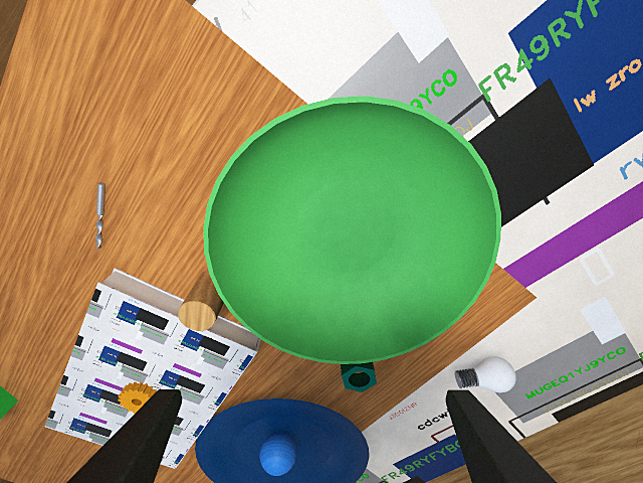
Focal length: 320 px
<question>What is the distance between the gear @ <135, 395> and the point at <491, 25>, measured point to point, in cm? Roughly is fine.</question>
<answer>roughly 41 cm</answer>
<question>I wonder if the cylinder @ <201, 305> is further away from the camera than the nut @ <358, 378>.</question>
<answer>Nope.</answer>
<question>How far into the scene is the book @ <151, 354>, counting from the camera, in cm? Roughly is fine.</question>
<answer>Roughly 29 cm from the viewpoint.</answer>
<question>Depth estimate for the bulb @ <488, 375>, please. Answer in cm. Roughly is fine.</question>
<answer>30 cm, roughly.</answer>
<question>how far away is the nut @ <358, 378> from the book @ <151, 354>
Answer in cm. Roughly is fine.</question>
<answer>Just about 20 cm.</answer>
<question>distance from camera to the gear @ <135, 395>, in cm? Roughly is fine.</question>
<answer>Its depth is about 30 cm.</answer>
